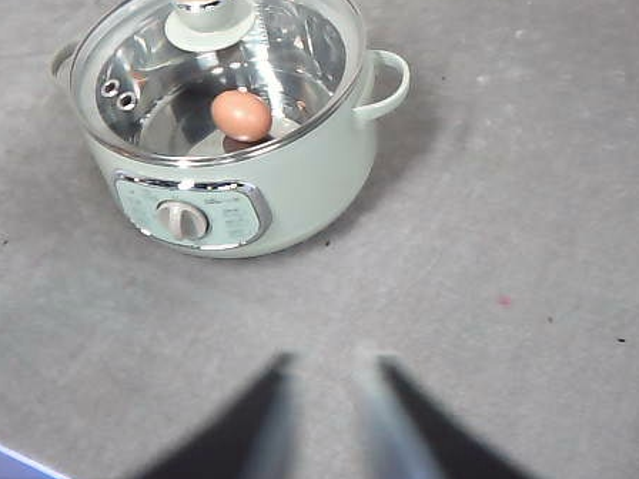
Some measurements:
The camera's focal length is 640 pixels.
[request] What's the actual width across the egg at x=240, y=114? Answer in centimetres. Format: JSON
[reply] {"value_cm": 5}
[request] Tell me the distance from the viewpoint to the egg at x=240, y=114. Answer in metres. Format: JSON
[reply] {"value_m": 0.52}
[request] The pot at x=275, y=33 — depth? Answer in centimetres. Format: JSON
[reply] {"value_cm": 56}
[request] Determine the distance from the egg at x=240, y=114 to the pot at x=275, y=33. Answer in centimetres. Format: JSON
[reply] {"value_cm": 9}
